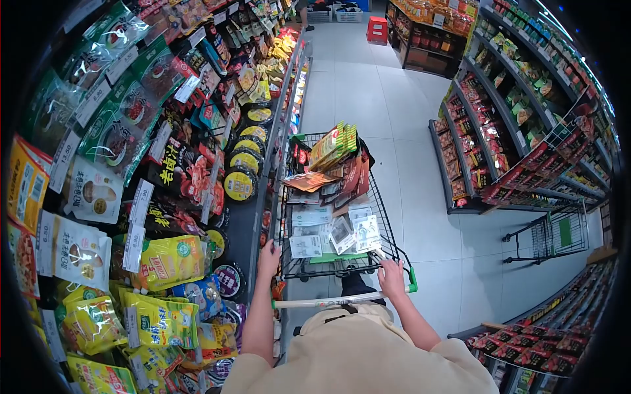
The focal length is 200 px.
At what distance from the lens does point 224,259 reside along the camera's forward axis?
1.003m

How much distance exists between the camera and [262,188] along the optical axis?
109.0 cm

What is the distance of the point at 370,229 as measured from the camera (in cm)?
92.4

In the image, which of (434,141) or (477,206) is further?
(434,141)

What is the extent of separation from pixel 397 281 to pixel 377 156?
1.557m

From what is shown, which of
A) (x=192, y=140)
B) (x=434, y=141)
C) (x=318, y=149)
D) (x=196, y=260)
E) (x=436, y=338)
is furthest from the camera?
(x=434, y=141)

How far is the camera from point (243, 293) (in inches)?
35.61

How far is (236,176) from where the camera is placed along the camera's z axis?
1.003 meters

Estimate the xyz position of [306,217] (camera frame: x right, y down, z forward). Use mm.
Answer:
(-55, 78, 1035)

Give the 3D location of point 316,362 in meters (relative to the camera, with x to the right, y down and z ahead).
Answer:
(0.000, 0.271, 0.262)

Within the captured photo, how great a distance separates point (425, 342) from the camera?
1.242ft

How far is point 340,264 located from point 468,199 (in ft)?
4.106

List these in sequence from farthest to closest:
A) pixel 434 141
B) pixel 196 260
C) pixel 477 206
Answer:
pixel 434 141 > pixel 477 206 > pixel 196 260

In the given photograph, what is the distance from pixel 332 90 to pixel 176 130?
213.5 cm

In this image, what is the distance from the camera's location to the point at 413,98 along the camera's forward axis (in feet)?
7.034

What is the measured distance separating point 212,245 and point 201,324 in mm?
368

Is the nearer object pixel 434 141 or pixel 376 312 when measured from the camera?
pixel 376 312

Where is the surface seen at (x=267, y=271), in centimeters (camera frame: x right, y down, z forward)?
(-15.8, 22.1, 60.8)

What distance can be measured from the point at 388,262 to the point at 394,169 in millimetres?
1376

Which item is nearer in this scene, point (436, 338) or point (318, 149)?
point (436, 338)

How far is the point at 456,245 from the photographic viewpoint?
155.0cm

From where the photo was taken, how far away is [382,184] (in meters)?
1.823

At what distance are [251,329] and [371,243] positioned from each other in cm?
65.9
